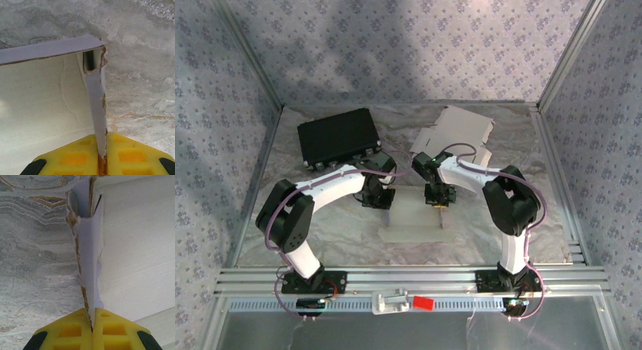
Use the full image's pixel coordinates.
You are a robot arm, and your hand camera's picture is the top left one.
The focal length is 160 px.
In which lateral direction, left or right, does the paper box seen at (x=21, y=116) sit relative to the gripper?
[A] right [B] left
[B]
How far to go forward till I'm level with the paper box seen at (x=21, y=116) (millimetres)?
12 millimetres.
